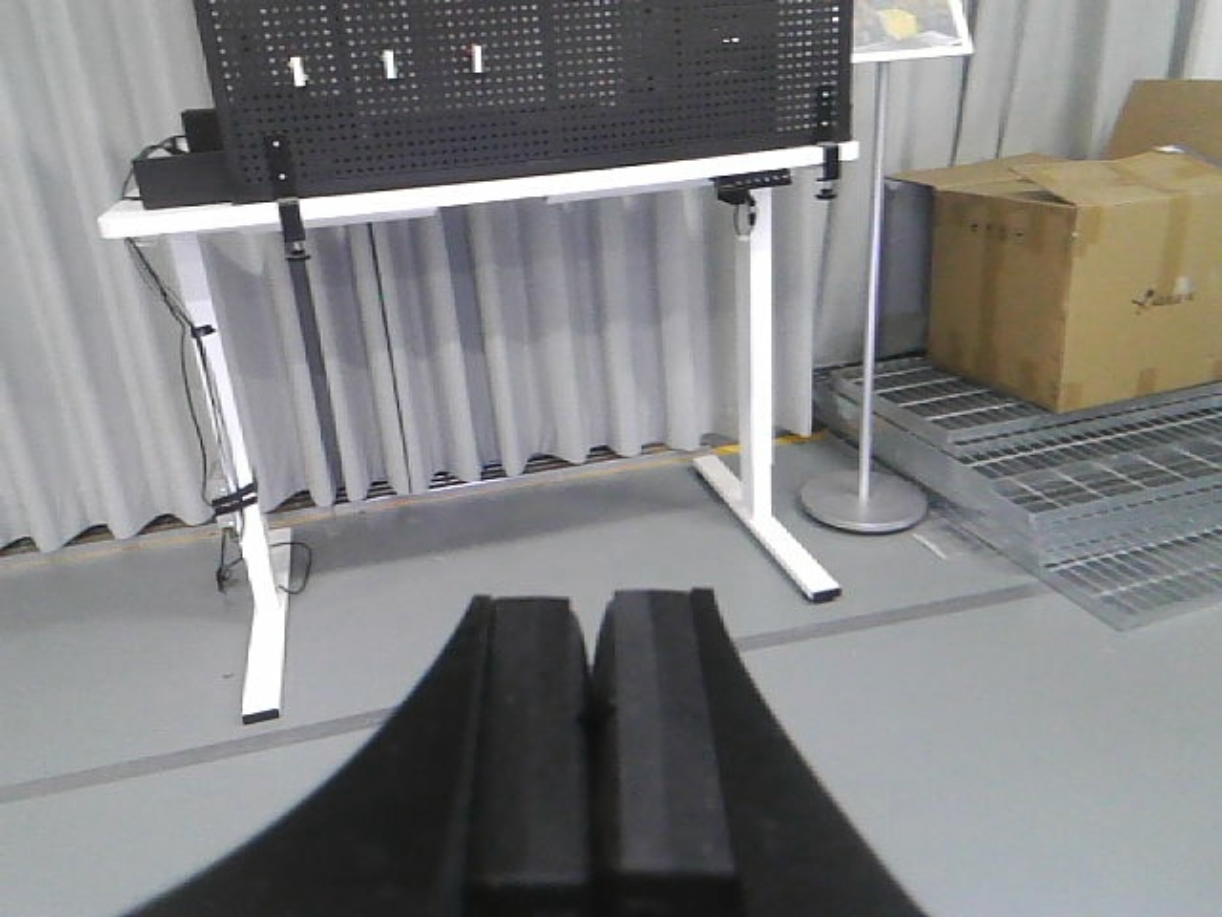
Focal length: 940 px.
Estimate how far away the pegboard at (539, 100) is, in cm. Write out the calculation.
Physical size ≈ 97.6 cm
Opposite edges: (216, 100), (848, 100)
Apparent size = 848 − 216 = 632 px
Distance from the camera = focal length × physical size ÷ apparent size = 940 × 97.6 ÷ 632 = 145.2 cm
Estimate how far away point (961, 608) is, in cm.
176.7
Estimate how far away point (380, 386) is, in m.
2.19
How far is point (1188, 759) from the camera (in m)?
1.38
